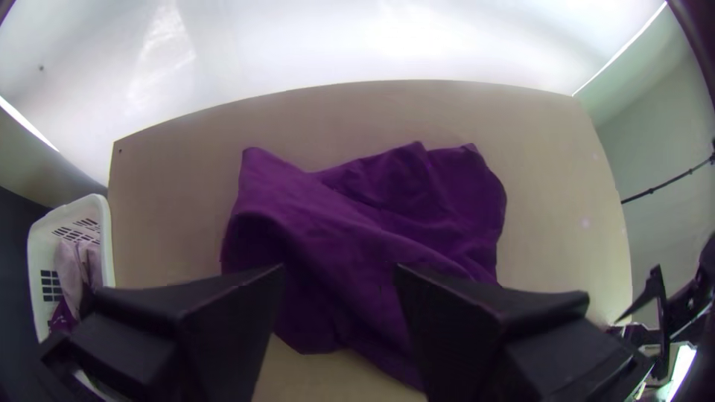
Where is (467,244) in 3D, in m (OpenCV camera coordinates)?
(0.171, 0.052, 0.312)

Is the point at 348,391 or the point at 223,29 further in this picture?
the point at 223,29

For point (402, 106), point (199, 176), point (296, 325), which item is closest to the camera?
point (296, 325)

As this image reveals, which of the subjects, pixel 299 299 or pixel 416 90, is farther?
pixel 416 90

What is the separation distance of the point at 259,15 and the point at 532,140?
0.562m

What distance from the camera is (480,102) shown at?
16.07 inches

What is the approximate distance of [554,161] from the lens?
399 millimetres

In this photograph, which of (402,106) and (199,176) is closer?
(199,176)

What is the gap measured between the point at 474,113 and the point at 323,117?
10.75 inches

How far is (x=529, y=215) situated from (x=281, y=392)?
18.43 inches

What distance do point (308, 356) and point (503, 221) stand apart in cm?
32.8

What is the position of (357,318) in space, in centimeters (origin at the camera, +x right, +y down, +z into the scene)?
(2.0, 12.4, 26.2)

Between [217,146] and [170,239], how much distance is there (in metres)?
0.148

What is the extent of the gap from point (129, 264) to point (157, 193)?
0.383 ft

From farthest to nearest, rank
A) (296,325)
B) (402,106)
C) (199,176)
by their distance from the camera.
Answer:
1. (402,106)
2. (199,176)
3. (296,325)

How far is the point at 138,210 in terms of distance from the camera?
297mm

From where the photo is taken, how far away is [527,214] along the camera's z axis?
0.357 metres

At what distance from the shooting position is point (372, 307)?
0.253 meters

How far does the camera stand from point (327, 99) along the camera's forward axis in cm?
37.2

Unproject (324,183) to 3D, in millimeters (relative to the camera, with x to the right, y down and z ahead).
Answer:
(-19, -28, 315)

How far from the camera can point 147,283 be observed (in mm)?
273

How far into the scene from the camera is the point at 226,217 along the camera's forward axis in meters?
0.311

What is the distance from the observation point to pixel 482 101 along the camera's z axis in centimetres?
41.0
